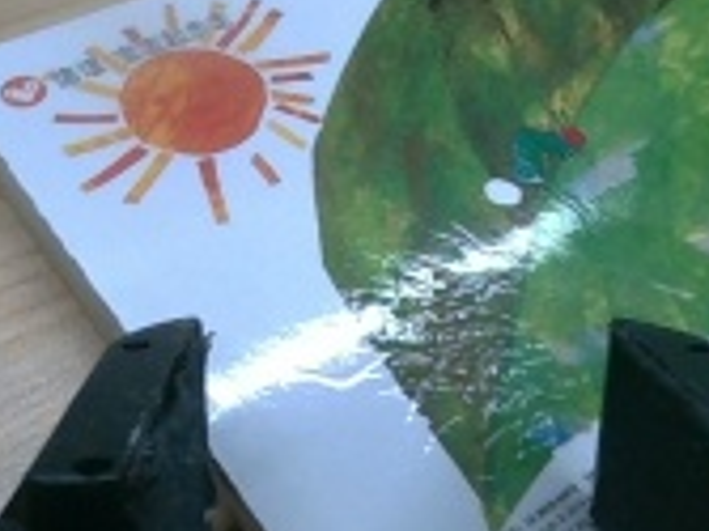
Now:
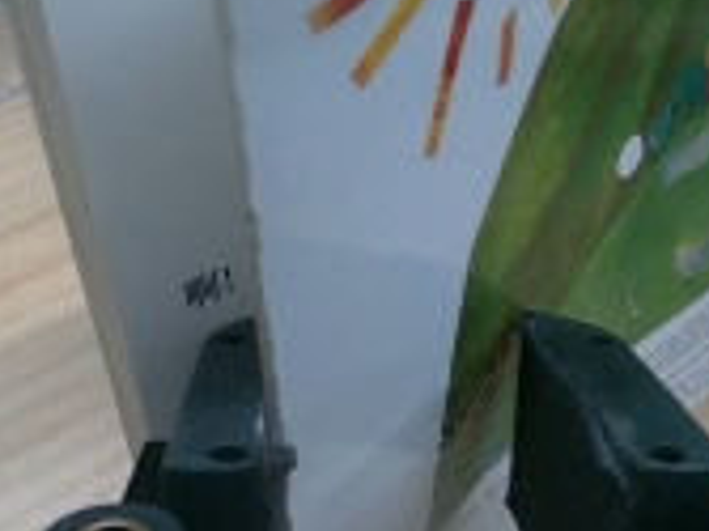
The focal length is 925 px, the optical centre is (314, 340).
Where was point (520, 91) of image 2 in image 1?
moved
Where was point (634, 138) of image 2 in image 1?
moved
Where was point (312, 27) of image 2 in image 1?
moved
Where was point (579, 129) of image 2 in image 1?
moved
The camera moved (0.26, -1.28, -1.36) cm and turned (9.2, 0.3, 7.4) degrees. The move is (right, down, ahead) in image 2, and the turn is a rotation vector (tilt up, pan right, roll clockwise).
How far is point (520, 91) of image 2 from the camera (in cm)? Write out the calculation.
Match in image 1: it moved, so can't triangulate
Estimated depth: about 7.8 cm
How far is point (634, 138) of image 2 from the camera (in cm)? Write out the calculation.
Match in image 1: it moved, so can't triangulate
Estimated depth: about 9.5 cm
